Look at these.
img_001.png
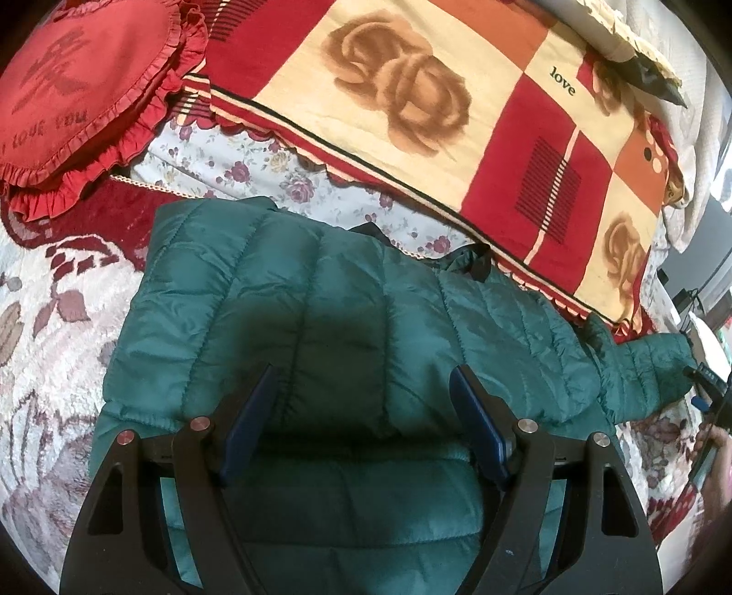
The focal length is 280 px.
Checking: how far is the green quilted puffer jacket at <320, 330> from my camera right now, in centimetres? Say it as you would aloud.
fifteen centimetres

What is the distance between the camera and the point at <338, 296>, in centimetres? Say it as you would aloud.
seventeen centimetres

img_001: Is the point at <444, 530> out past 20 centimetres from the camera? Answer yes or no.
no

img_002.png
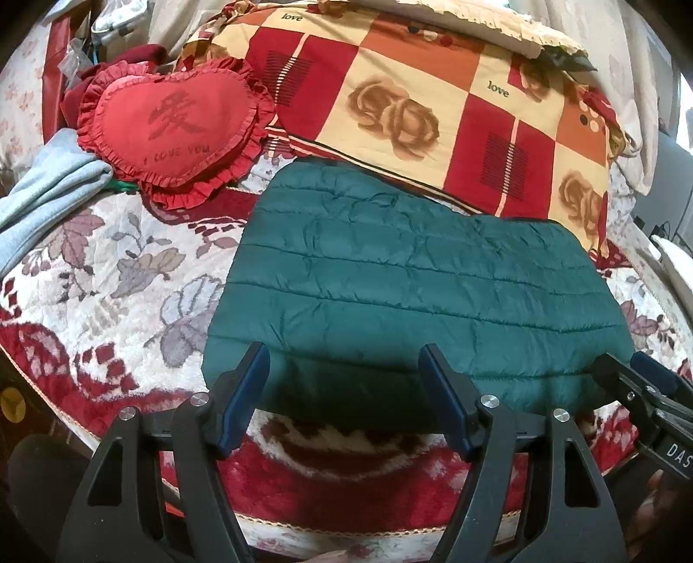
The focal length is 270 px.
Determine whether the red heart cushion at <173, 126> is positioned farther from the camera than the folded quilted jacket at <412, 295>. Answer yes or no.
yes

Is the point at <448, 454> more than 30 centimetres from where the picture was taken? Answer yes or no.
no

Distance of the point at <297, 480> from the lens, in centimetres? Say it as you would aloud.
sixteen centimetres

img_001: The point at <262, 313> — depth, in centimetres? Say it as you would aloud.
fourteen centimetres

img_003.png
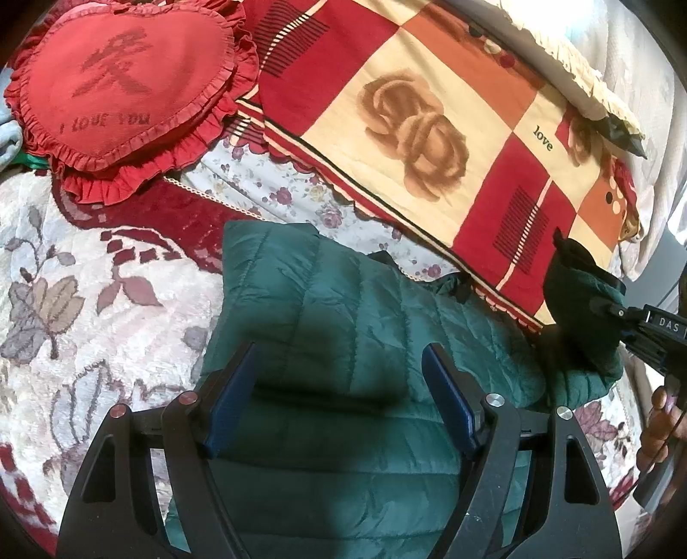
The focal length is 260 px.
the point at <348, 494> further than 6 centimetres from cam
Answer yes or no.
yes

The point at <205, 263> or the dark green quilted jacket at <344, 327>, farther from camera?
the point at <205, 263>

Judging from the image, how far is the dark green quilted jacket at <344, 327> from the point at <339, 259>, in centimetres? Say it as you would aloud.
eight centimetres

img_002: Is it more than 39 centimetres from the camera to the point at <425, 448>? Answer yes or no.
no

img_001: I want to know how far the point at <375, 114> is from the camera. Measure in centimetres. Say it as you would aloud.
twenty-eight centimetres

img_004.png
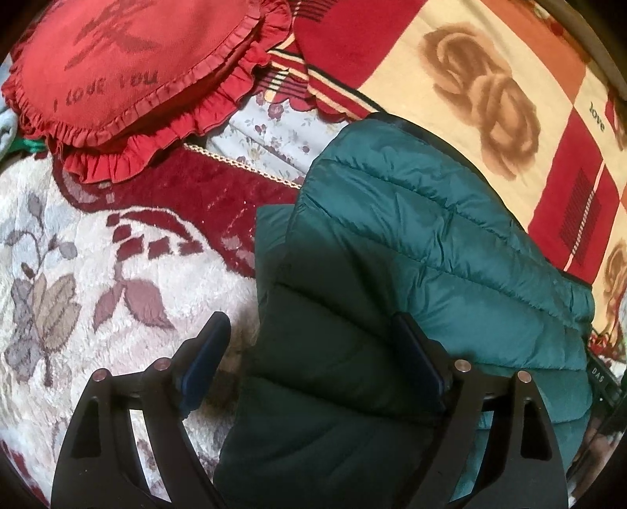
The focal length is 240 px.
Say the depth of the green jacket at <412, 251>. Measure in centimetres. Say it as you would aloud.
twelve centimetres

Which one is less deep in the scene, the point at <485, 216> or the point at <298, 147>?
the point at <485, 216>

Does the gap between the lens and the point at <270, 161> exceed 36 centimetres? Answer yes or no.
no

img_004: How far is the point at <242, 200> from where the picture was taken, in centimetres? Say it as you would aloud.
twenty-four centimetres

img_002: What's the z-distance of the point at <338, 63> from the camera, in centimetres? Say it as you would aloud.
forty-four centimetres

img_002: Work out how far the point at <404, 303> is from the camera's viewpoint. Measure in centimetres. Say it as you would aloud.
nineteen centimetres

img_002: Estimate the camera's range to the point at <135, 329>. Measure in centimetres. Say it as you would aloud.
twenty-four centimetres

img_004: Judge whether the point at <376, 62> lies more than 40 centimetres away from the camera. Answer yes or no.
no

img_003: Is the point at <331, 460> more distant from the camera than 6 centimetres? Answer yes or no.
yes

